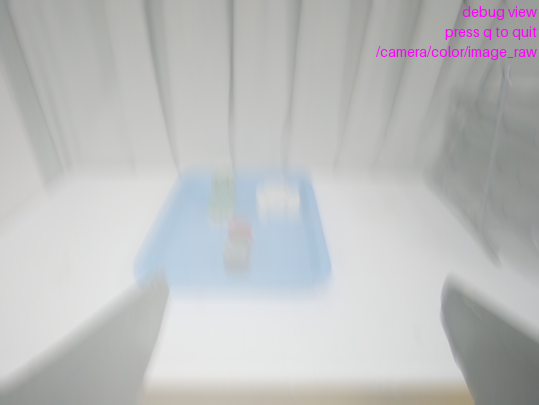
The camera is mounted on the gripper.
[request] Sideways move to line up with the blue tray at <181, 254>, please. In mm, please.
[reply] 142 to the left
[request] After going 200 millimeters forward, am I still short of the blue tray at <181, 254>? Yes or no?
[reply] yes
